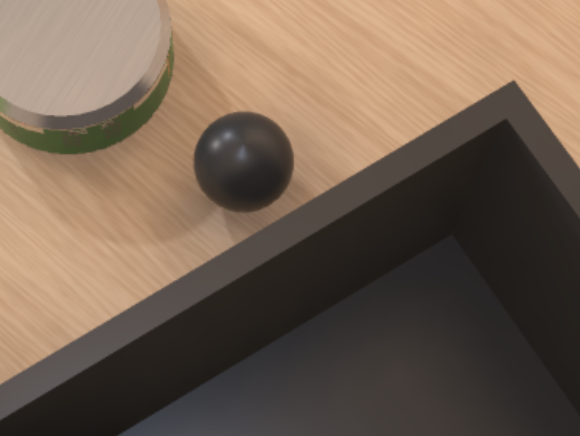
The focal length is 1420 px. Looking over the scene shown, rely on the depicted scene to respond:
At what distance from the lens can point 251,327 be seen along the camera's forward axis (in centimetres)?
51.3

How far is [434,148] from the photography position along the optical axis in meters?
0.460

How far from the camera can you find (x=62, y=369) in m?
0.431

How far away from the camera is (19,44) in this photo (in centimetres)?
56.0

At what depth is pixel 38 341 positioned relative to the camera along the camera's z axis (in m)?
0.556

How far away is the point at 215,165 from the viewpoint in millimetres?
546

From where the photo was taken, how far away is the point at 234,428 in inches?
21.46

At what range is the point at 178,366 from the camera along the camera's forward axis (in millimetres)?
500

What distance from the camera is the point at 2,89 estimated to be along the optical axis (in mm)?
553
